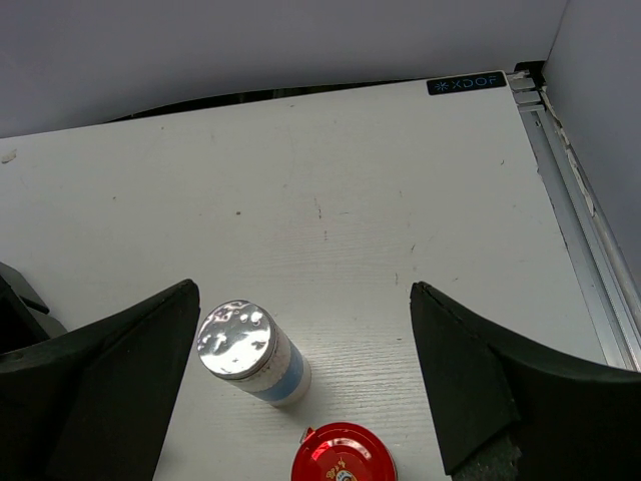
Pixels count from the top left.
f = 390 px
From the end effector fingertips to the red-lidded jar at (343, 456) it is 149 mm.
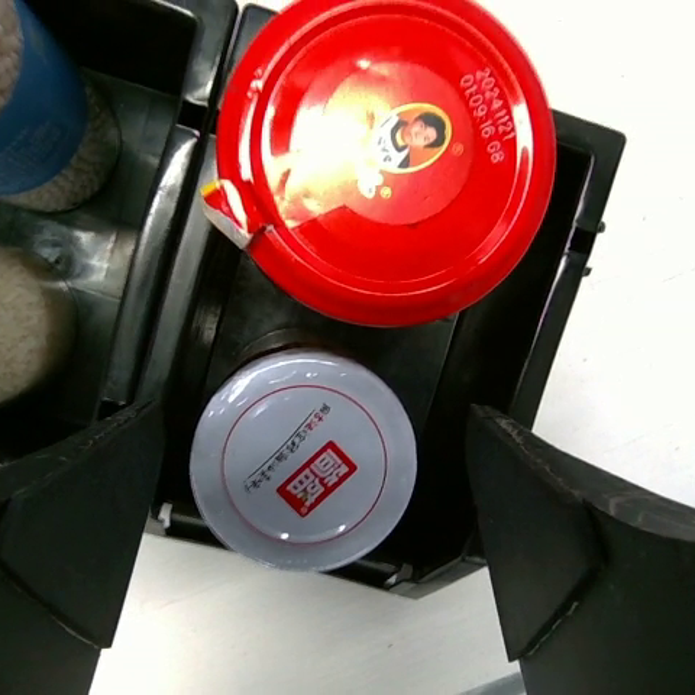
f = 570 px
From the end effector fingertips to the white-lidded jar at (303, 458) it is 16 mm.
